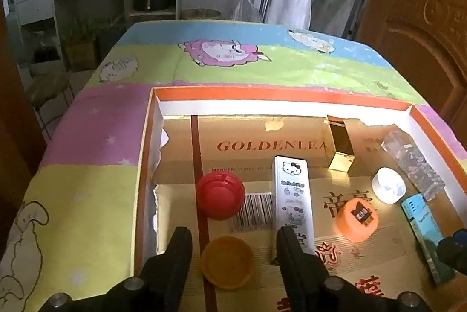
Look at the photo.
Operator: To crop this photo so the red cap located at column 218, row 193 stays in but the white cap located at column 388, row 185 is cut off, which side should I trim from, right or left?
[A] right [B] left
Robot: A
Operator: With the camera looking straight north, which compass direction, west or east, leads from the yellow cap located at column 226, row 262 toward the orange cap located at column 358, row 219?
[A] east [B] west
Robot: A
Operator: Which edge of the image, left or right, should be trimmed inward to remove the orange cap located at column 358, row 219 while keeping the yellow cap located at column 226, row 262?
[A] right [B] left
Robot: A
